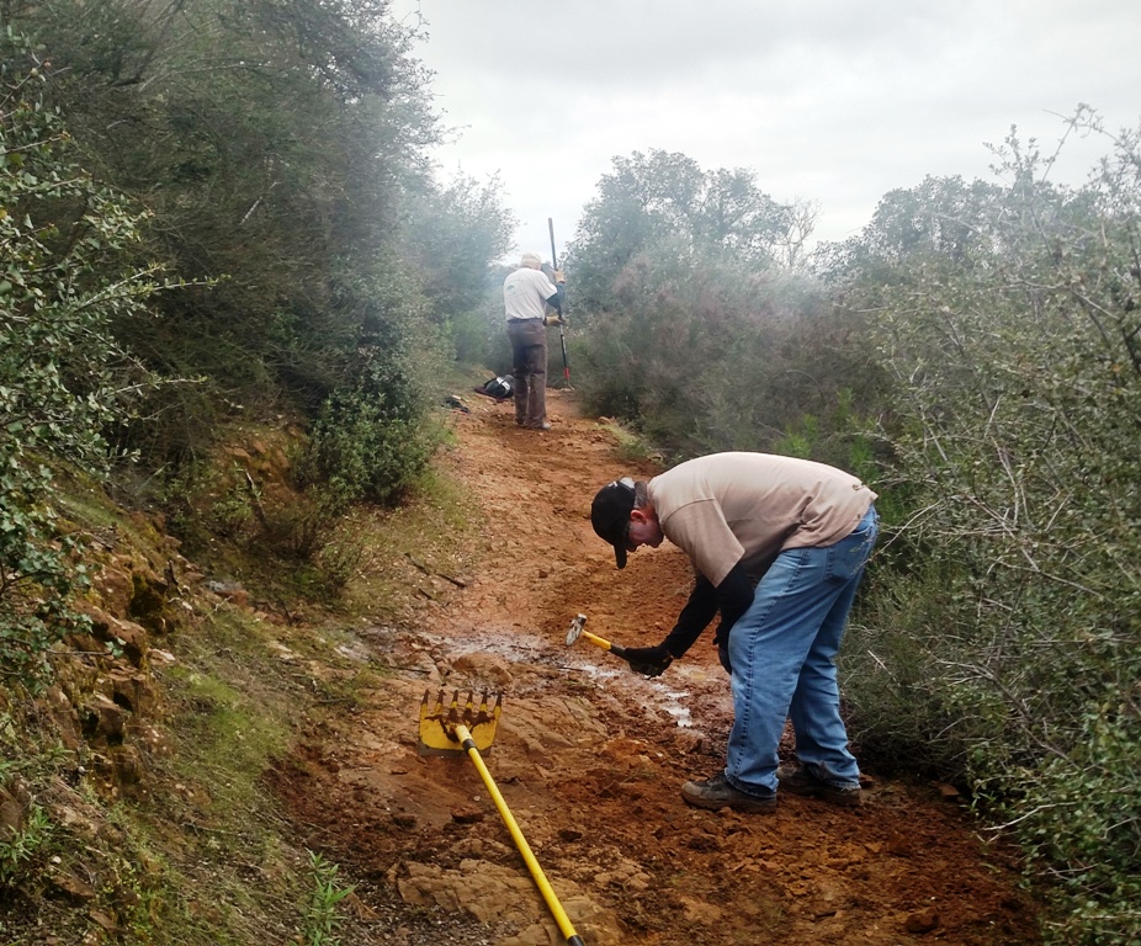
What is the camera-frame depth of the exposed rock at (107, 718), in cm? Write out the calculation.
Edges: (105, 696), (105, 740)
True size across the view: about 13.8 cm
Size in pixels = 740 - 696 = 44 px
Focal length: about 970 px
Depth = focal length * true size / size in pixels = 970 * 13.8 / 44 = 304.2 cm
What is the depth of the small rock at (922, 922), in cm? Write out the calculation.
Edges: (904, 925), (939, 918)
True size across the view: about 11.6 cm
Size in pixels = sqrt((939 - 904)^2 + (925 - 918)^2) = 36 px
Depth = focal length * true size / size in pixels = 970 * 11.6 / 36 = 312.6 cm
